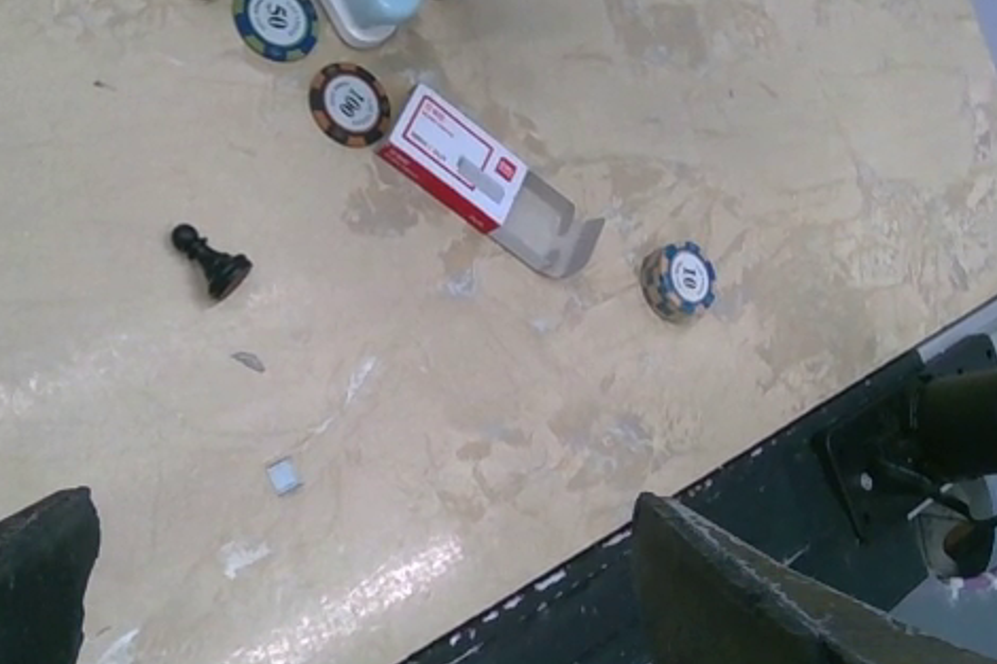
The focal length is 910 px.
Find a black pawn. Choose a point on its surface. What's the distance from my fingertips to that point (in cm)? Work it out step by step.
Where the fingertips would meet: pixel (363, 510), depth ≈ 14.8 cm
Black pawn: pixel (228, 266), depth ≈ 35.8 cm
Ahead = object depth - fingertip depth = 35.8 - 14.8 = 21.0 cm
Right of the fingertips ≈ -6.5 cm
Down from the fingertips ≈ -6.1 cm
Total distance = sqrt(ahead^2 + right^2 + down^2) = sqrt(21.0^2 + (-6.5)^2 + (-6.1)^2) = 22.8 cm
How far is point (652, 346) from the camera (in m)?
0.484
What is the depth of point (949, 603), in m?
0.559
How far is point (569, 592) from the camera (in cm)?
42.9
